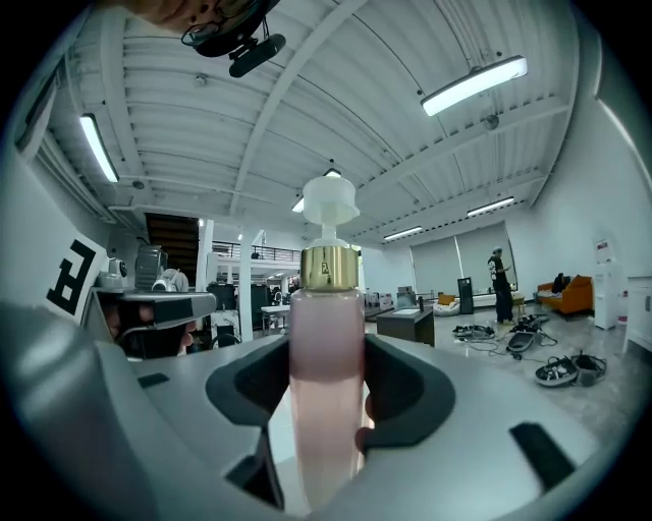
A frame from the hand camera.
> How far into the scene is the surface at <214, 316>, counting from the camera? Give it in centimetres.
I'd say 204.3 centimetres.
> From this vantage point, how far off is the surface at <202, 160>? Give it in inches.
I'd estimate 61.4 inches.
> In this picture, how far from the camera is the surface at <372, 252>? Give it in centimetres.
622.5 centimetres.
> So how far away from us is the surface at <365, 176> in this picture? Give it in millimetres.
2318 millimetres.
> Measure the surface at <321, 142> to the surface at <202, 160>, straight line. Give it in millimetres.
Looks like 1695 millimetres.
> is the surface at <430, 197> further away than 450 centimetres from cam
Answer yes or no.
No.
